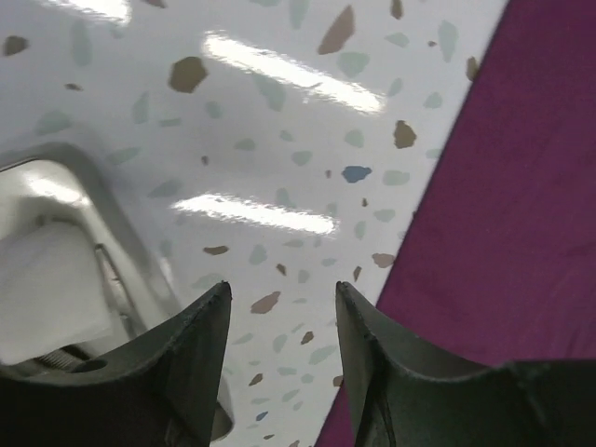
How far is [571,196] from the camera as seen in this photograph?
30.1 centimetres

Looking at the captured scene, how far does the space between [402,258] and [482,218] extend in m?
0.071

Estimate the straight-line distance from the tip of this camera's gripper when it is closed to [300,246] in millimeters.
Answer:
83

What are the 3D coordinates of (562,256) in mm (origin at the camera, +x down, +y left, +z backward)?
(28, -239, -332)

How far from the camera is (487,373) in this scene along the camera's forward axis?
3.9cm

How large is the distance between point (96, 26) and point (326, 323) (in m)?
0.219

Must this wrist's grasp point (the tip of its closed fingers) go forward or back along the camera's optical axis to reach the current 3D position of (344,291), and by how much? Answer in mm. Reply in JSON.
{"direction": "back", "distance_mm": 18}

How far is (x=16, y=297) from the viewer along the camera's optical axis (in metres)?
0.153

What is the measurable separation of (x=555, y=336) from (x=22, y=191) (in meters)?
0.478

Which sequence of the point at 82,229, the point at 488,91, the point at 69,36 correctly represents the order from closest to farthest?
the point at 69,36 → the point at 82,229 → the point at 488,91

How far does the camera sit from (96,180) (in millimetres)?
173

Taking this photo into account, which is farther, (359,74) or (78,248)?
(359,74)

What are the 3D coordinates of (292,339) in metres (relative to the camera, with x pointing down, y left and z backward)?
(0.081, 0.008, -0.260)

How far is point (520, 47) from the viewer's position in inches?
8.79

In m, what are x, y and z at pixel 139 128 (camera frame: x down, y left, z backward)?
(-0.047, 0.078, -0.171)

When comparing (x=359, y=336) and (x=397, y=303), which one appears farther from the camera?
(x=397, y=303)

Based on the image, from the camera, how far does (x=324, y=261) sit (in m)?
0.241

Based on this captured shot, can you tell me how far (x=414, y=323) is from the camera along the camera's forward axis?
29.5cm

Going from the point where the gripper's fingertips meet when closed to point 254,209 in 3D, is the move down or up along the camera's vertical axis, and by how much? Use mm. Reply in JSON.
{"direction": "up", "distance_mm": 34}

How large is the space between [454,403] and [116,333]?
0.688 feet

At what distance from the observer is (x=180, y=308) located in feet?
0.713

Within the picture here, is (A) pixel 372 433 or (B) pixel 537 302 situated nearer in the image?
(A) pixel 372 433

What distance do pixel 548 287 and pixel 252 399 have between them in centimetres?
29.1

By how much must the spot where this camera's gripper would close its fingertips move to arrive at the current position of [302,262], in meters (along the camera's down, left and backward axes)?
(-0.001, -0.007, -0.087)

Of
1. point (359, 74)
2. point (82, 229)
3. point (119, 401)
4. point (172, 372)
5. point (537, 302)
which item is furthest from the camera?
point (537, 302)

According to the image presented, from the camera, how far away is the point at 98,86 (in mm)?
158

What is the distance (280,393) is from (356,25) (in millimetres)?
254
